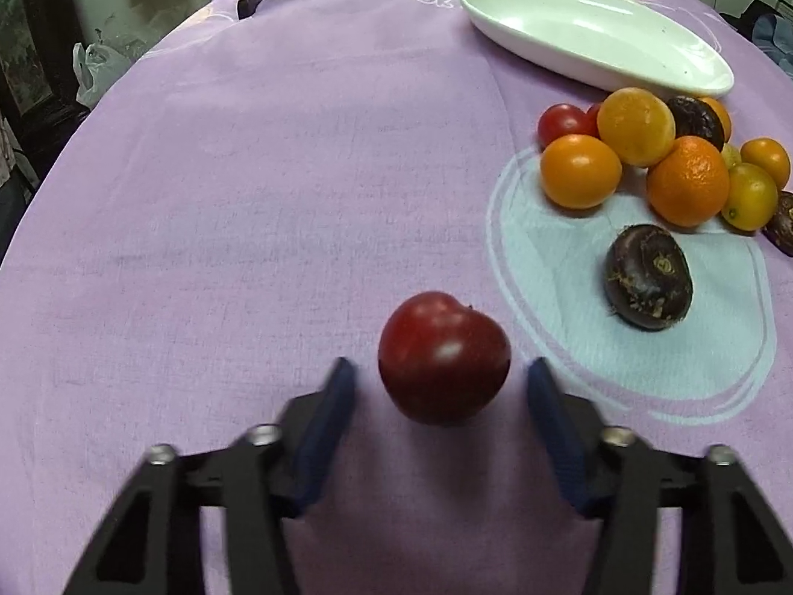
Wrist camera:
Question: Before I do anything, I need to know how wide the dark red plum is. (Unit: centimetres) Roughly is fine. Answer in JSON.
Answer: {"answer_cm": 4}

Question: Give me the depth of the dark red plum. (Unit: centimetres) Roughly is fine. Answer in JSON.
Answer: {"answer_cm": 9}

